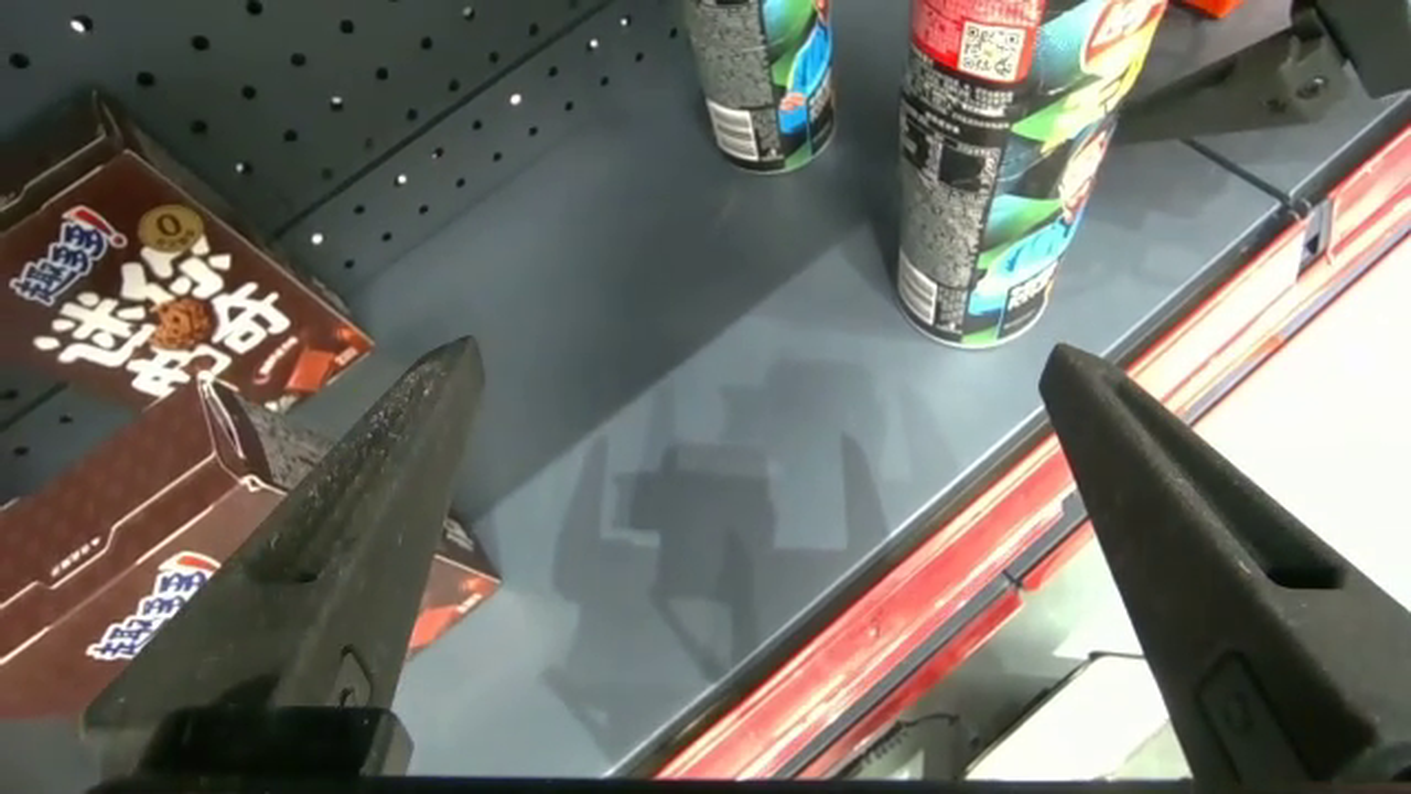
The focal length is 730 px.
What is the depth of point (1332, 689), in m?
0.07
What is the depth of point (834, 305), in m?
0.34
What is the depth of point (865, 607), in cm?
29.0
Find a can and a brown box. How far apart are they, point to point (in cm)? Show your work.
Can: pixel (761, 40), depth ≈ 30.3 cm
Brown box: pixel (148, 298), depth ≈ 28.5 cm
Difference across the image ≈ 27.0 cm
Depth difference = 30.3 − 28.5 = 1.8 cm
Straight-line distance = √(difference across the image² + depth difference²) = √(27.0² + 1.8²) = 27.1 cm
